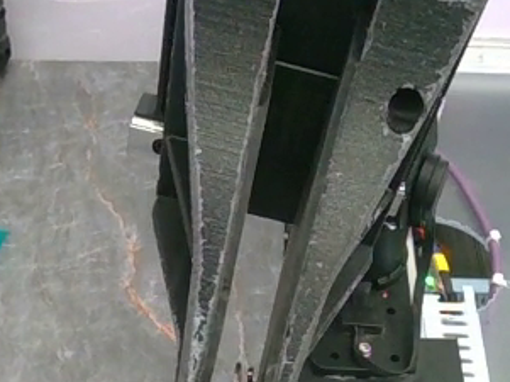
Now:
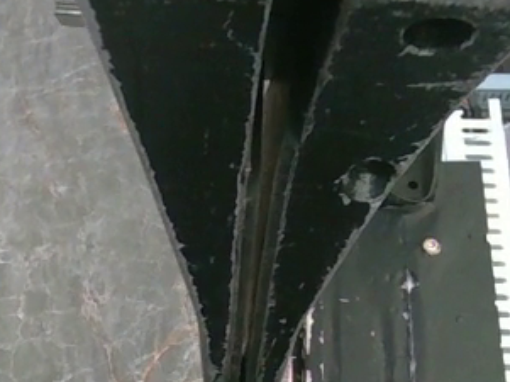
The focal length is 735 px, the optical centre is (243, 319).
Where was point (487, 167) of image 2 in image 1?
[463, 344]
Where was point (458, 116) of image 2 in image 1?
[434, 299]
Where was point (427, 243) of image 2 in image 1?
out of view
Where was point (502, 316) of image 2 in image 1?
out of view
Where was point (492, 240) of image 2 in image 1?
out of view
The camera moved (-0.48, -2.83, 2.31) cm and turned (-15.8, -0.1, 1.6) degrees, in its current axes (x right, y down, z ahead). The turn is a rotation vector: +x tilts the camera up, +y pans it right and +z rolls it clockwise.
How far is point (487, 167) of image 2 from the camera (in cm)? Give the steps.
Match in image 1: (463, 344)
Lens distortion: small
With the camera's turn undone = (463, 344) rotated by (15.8, 0.1, -1.6) degrees = (469, 131)
Parallax in y = 131 - 167 = -36 px
Pixels from centre = 131 - 319 = -188 px
Depth = (focal length * move down - pixels from centre * move ahead) / parallax = (735 * (-2.83) - (-188) * 2.31) / (-36) = (-2080.05 - (-434.28)) / (-36) = -1645.77 / (-36) = 45.7 cm
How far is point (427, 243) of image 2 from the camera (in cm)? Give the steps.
Match in image 1: out of view, so can't triangulate
Depth: about 43.8 cm
